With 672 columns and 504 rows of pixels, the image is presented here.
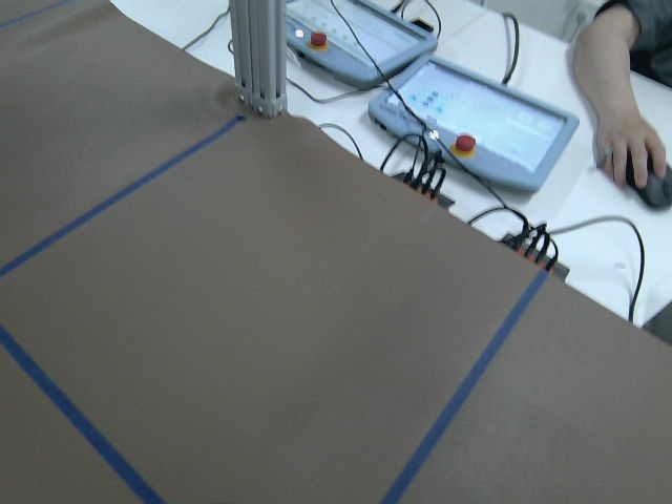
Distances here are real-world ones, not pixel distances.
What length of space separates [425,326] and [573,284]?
28.5 cm

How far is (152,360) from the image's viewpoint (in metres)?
0.415

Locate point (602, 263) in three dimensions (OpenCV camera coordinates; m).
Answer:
(0.361, 0.017, 0.662)

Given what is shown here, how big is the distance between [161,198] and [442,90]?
20.68 inches

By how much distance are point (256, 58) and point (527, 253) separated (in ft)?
1.323

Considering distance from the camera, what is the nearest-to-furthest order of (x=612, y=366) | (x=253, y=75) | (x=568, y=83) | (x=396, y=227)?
(x=612, y=366), (x=396, y=227), (x=253, y=75), (x=568, y=83)

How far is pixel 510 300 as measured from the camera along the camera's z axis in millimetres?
487

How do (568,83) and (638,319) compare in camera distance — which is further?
(568,83)

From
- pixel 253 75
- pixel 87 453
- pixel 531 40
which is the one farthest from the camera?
pixel 531 40

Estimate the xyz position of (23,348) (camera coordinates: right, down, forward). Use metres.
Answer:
(-0.266, 0.083, 0.411)

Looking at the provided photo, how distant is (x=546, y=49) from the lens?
3.275 feet

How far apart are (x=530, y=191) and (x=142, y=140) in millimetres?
533

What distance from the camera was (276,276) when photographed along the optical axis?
479 mm

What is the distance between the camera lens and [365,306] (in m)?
0.468

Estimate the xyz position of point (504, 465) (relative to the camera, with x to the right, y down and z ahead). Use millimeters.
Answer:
(134, 173, 389)

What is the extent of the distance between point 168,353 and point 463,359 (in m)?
0.262

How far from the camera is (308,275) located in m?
0.484

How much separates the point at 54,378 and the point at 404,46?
0.785 m

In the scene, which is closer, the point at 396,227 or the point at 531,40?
the point at 396,227

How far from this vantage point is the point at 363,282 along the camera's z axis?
484 mm

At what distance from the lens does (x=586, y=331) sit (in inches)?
18.63

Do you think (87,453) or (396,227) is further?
(396,227)

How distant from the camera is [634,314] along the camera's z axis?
0.614 m
